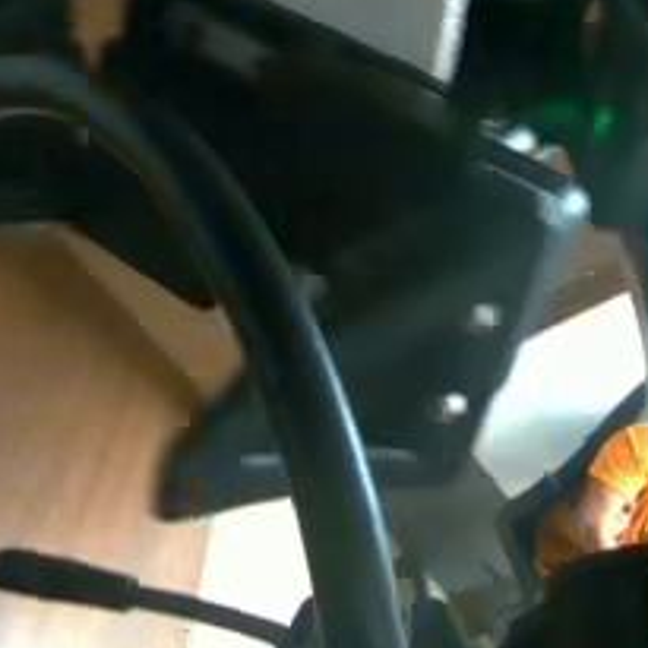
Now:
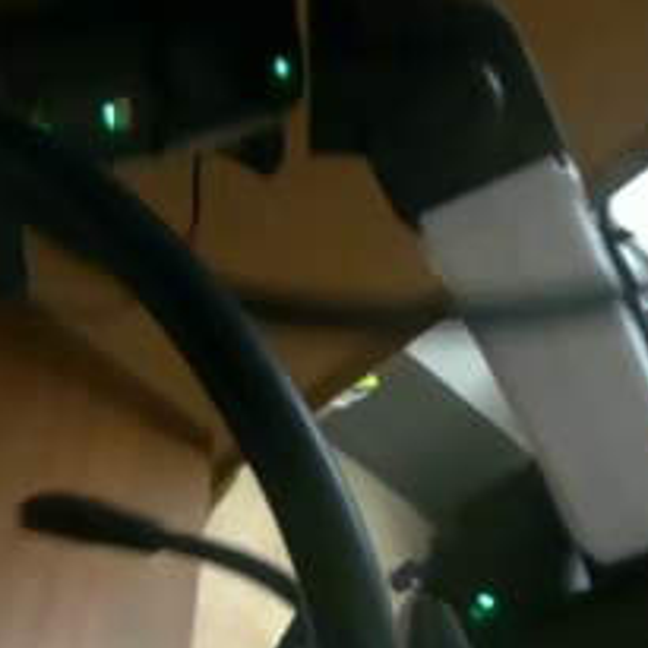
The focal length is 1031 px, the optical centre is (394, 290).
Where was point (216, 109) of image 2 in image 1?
moved
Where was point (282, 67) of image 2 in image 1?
moved
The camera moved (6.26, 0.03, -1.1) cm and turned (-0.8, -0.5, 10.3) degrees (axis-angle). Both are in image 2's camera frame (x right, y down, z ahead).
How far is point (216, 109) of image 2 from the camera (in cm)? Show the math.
Match in image 1: it moved, so can't triangulate
Depth by eye ≈ 30.0 cm
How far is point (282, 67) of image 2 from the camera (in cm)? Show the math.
Match in image 1: it moved, so can't triangulate
Depth by eye ≈ 30.5 cm
